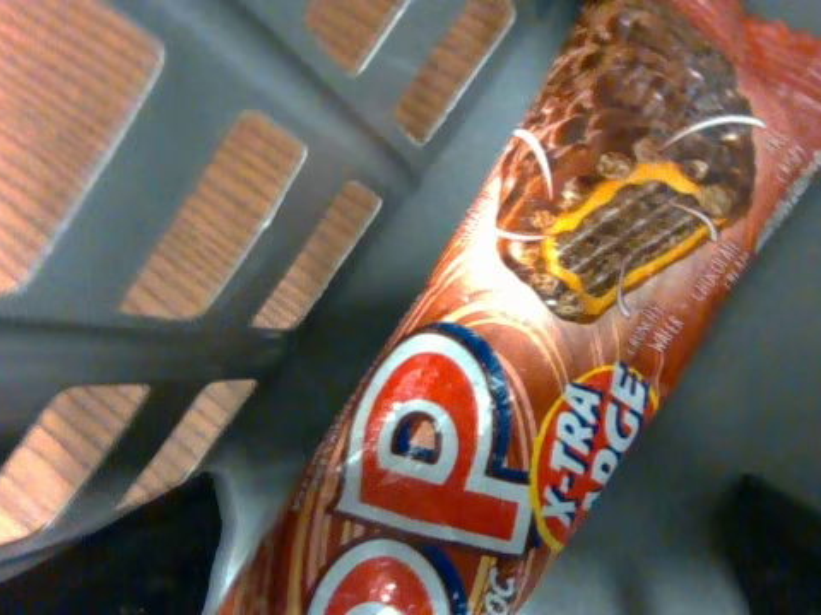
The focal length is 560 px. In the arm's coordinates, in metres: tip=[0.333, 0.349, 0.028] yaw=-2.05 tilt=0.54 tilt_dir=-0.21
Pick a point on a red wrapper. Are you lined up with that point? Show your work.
Red wrapper: pixel (698, 108)
Spot straight below the gripper: (463, 503)
Gap right in the image ~ 0.038 m
Gap up in the image ~ 0.064 m
Image right, in the arm's axes = (cos(yaw), sin(yaw)) = (cos(-2.05), sin(-2.05)) = (-0.461, -0.887)
Image up, in the arm's axes = (-sin(yaw), cos(yaw)) = (0.887, -0.461)
Move = gap right * image right + gap up * image up = 0.038 * (-0.461, -0.887) + 0.064 * (0.887, -0.461) = (0.039, -0.063) m
New position = tip + move = (0.333, 0.349) + (0.039, -0.063) = (0.372, 0.286) m
Length of the move = sqrt(0.039**2 + (-0.063)**2) = 0.074 m
Lined up (within 0.02 m)? 0.074 >= 0.02, so no
